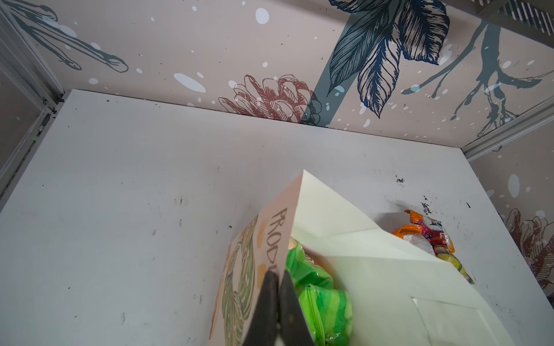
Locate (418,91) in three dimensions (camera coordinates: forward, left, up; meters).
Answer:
(0.496, -0.362, 0.184)

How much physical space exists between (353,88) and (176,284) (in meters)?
0.52

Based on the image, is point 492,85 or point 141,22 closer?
point 141,22

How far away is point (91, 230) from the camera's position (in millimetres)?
299

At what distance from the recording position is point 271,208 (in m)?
0.13

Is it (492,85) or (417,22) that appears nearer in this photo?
(417,22)

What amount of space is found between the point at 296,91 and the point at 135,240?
0.42 m

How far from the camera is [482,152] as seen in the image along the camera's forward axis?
67.8 cm

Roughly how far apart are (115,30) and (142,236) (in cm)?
32.8

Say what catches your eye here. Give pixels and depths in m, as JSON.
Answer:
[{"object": "orange packet", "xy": [426, 236], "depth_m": 0.412}]

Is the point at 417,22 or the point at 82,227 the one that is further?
the point at 417,22

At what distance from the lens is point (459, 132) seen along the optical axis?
638 millimetres

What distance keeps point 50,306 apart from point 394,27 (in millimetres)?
672

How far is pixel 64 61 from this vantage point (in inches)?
14.38

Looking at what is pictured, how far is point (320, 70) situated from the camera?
429mm

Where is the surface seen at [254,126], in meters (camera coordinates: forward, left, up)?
(0.480, 0.054, 0.098)

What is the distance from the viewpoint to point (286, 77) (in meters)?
0.44

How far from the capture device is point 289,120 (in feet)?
1.76
